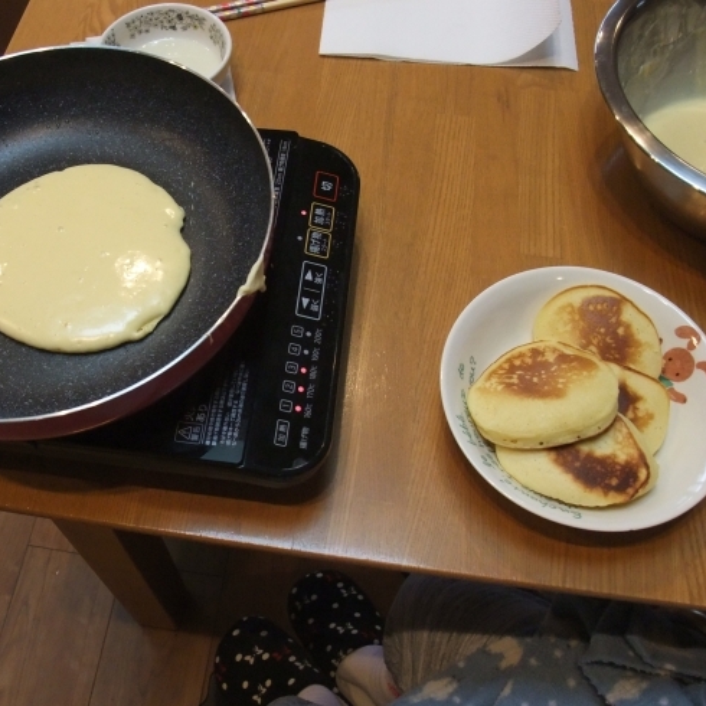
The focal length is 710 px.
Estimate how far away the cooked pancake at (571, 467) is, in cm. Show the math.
Endpoints: (506, 472), (640, 435)
Real span ≈ 10.3 cm
Span in the image = √((640 - 506)² + (472 - 435)²) = 139 px
Distance from the camera = focal length × real span / span in the image = 710 × 10.3 / 139 = 52.6 cm
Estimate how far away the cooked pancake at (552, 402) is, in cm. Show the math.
Endpoints: (466, 395), (618, 395)
Real span ≈ 11.4 cm
Span in the image = 618 - 466 = 152 px
Distance from the camera = focal length × real span / span in the image = 710 × 11.4 / 152 = 53.2 cm
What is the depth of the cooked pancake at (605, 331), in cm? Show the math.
Endpoints: (536, 315), (662, 355)
Real span ≈ 10.9 cm
Span in the image = √((662 - 536)² + (355 - 315)²) = 132 px
Distance from the camera = focal length × real span / span in the image = 710 × 10.9 / 132 = 58.6 cm
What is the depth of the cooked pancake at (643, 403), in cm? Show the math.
Endpoints: (608, 362), (665, 437)
Real span ≈ 7.4 cm
Span in the image = √((665 - 608)² + (437 - 362)²) = 94 px
Distance from the camera = focal length × real span / span in the image = 710 × 7.4 / 94 = 55.9 cm
